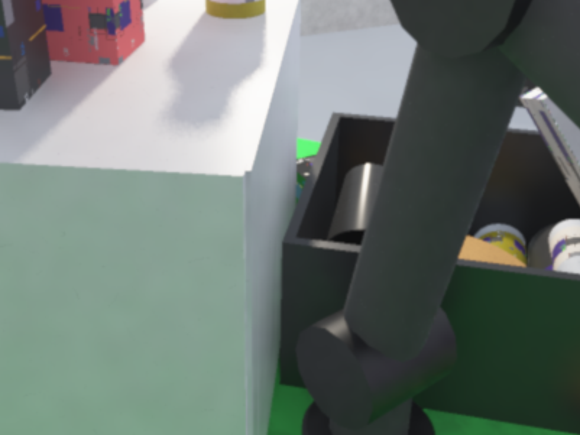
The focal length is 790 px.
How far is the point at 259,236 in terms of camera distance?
1.837 feet

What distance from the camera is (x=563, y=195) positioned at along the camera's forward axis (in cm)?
95.1

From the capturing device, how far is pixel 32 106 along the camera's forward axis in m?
0.560

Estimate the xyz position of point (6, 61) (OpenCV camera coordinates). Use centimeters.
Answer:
(-19.5, -10.8, 53.3)

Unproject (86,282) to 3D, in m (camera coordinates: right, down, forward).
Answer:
(-0.137, 0.044, 0.525)

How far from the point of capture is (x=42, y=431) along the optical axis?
0.603 m

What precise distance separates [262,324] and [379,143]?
40.1 cm

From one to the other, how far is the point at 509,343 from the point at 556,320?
0.152ft

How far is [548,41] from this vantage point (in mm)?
406

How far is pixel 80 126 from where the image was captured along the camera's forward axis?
1.745 feet

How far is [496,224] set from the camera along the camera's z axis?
37.49 inches

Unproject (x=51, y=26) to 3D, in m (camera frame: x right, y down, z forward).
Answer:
(-0.192, -0.154, 0.626)

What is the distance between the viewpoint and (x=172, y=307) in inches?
20.84

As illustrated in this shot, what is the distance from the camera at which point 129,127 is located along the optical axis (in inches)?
20.90
